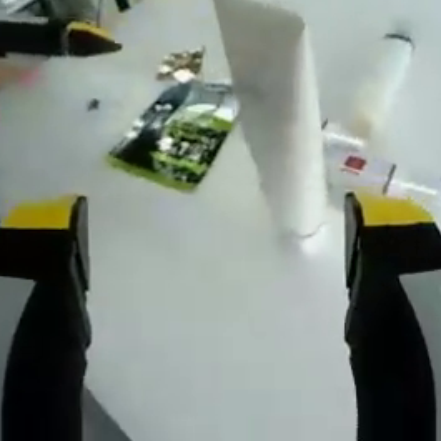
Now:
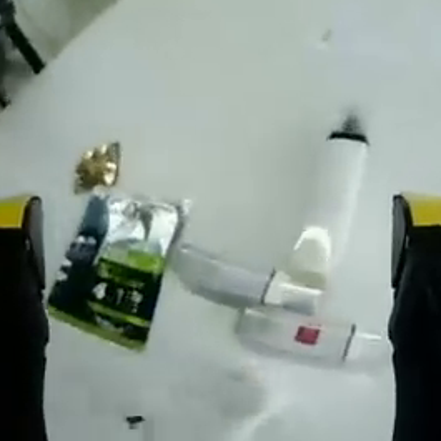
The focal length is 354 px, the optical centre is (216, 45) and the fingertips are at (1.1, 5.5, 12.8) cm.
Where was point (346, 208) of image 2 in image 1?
[392, 78]
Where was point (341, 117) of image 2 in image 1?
[393, 25]
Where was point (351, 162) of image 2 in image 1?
[399, 53]
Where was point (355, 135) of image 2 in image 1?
[404, 37]
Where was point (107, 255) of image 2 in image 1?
[179, 117]
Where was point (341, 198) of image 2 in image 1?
[388, 71]
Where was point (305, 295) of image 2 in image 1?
[352, 143]
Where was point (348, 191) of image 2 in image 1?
[396, 72]
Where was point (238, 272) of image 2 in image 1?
[294, 128]
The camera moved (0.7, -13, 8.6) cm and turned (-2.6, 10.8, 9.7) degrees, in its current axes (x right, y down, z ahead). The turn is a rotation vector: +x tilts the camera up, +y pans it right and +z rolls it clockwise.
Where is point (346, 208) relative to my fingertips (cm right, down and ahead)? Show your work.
Match in image 1: (392, 78)
Lens distortion: too large to triangulate
Depth ≈ 23.8 cm
Right of the camera ≈ 10.0 cm
Down from the camera ≈ 12.6 cm
Offset = (right, down, depth) - fingertips = (10.0, 12.6, 23.8) - (1.1, 5.5, 12.8) = (8.9, 7.1, 11.0) cm
Would the fingertips close on that exact spot? no
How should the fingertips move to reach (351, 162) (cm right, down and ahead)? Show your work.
Match in image 1: (399, 53)
Lens distortion: too large to triangulate
Depth ≈ 26.8 cm
Right of the camera ≈ 11.3 cm
Down from the camera ≈ 9.8 cm
Offset = (right, down, depth) - fingertips = (11.3, 9.8, 26.8) - (1.1, 5.5, 12.8) = (10.2, 4.3, 14.0) cm
Would the fingertips close on that exact spot? no
